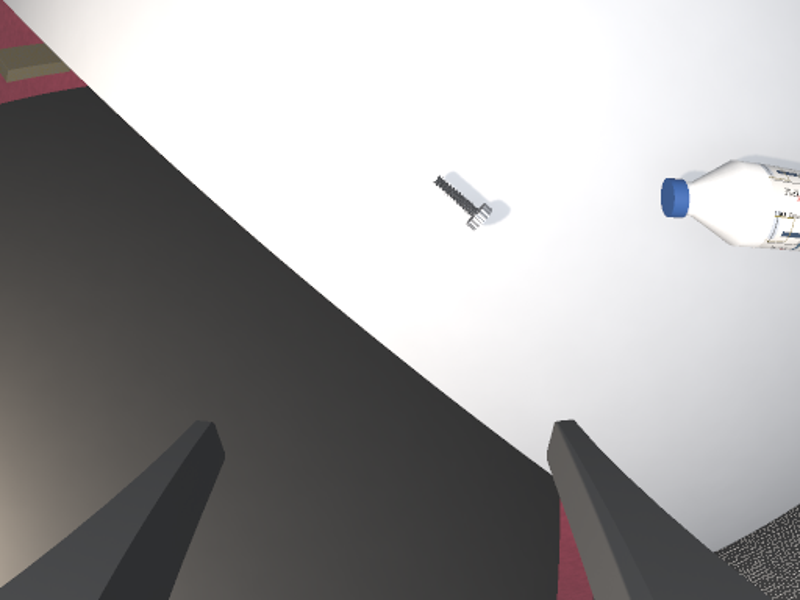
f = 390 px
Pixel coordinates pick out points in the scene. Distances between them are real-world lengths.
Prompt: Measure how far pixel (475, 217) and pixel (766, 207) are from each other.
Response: 23 centimetres

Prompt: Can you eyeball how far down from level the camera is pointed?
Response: 58°

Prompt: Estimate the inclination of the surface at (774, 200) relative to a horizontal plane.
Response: 21°

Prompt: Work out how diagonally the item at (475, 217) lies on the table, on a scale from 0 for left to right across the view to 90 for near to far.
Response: 38°

